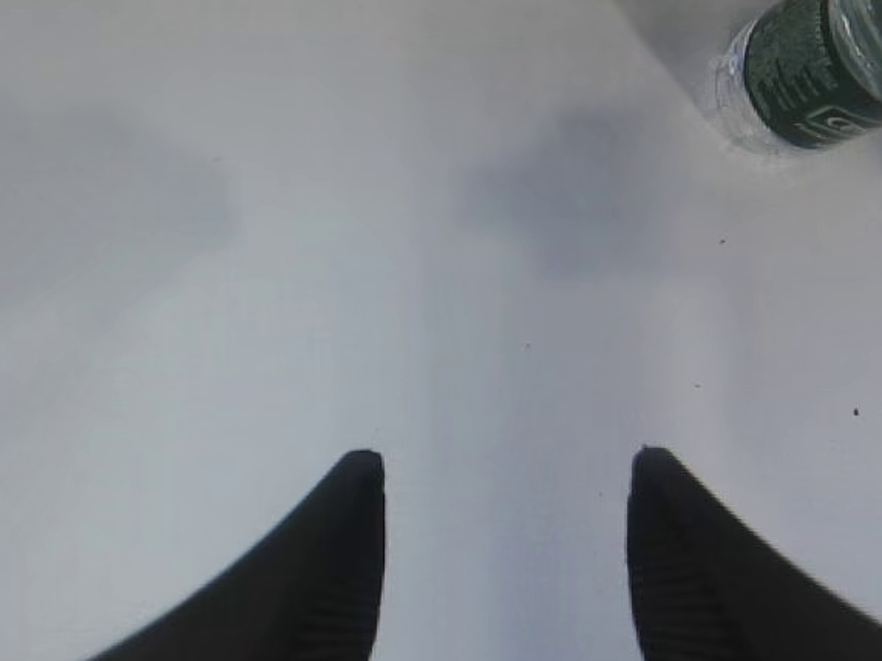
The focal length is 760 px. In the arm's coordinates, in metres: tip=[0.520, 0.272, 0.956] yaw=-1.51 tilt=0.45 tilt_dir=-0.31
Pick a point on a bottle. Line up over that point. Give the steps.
Bottle: at (881, 44)
Going straight down, the gripper lands at: (421, 405)
Gap right in the picture ≈ 0.126 m
Gap up in the picture ≈ 0.116 m
Picture right, in the arm's axes = (cos(yaw), sin(yaw)) = (cos(-1.51), sin(-1.51)) = (0.061, -0.998)
Picture up, in the arm's axes = (-sin(yaw), cos(yaw)) = (0.998, 0.061)
Move = gap right × picture right + gap up × picture up = 0.126 × (0.061, -0.998) + 0.116 × (0.998, 0.061) = (0.123, -0.119) m
Goal = tip + move = (0.520, 0.272) + (0.123, -0.119) = (0.643, 0.153) m
Length of the move = √(0.123² + (-0.119)²) = 0.171 m
Already lined up (within 0.02 m)? 0.171 ≥ 0.02, so no
